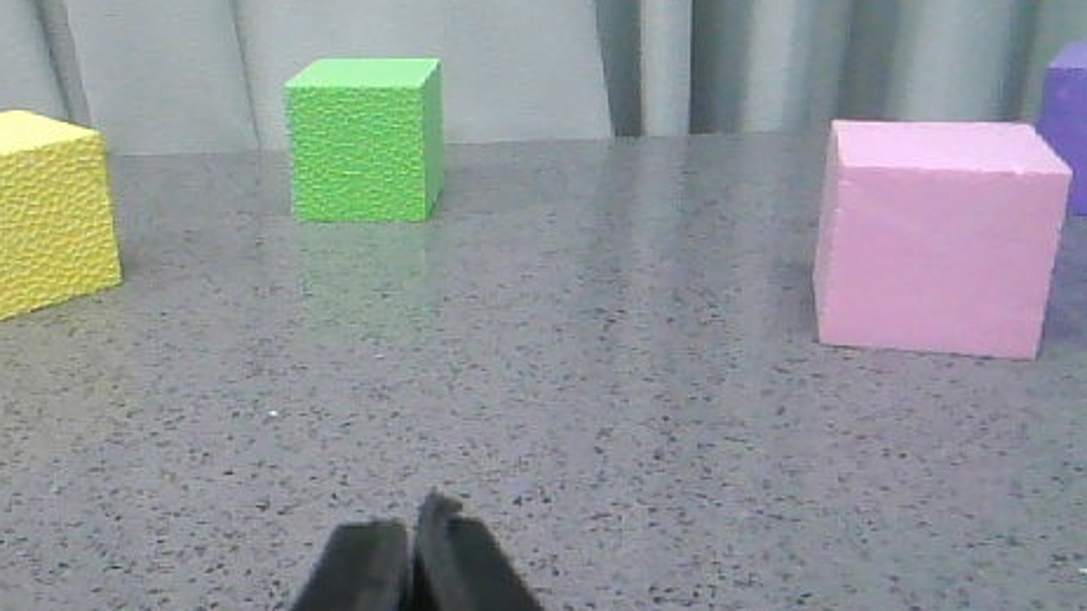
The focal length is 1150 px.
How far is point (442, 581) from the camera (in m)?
0.103
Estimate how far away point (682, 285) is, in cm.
42.5
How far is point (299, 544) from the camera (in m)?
0.278
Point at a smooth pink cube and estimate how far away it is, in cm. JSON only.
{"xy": [940, 222], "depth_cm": 34.7}
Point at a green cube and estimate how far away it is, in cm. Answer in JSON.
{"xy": [362, 116], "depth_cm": 48.9}
